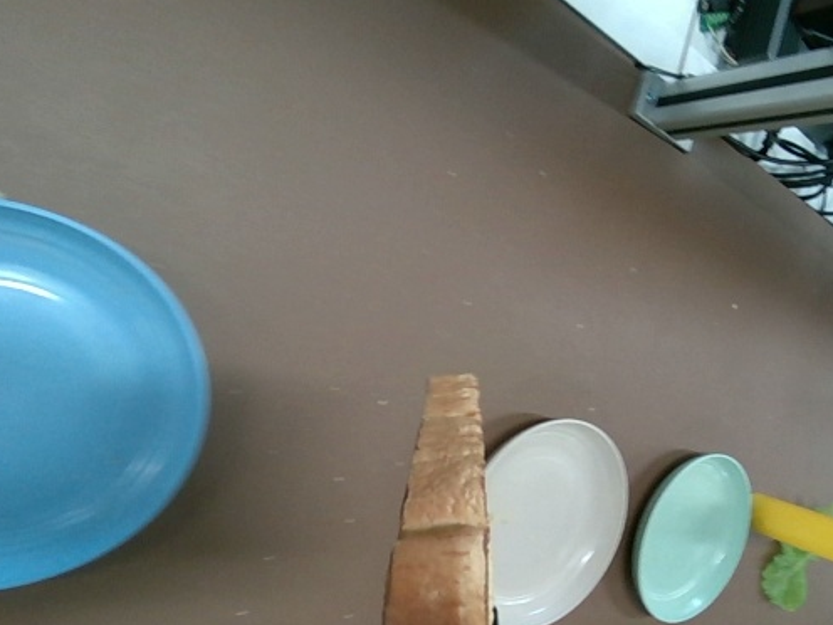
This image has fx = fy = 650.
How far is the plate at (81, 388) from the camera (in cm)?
35.1
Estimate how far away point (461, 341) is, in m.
0.510
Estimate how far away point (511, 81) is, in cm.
49.0
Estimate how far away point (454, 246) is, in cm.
49.0
